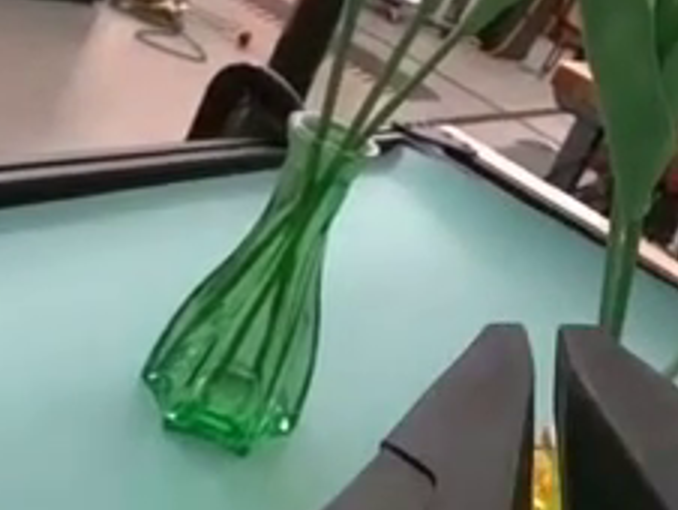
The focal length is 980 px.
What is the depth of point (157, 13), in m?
3.966
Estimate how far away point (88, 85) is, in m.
3.019
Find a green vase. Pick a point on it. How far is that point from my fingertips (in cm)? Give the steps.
Where the fingertips would meet: at (552, 376), depth ~ 11.0 cm
Green vase: at (232, 358), depth ~ 37.4 cm
Forward = object depth - fingertip depth = 37.4 - 11.0 = 26.4 cm
Right of the fingertips ~ -9.8 cm
Down from the fingertips ~ 4.0 cm
Total distance = sqrt(forward**2 + right**2 + down**2) = sqrt(26.4**2 + (-9.8)**2 + 4.0**2) = 28.4 cm
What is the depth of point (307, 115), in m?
0.358
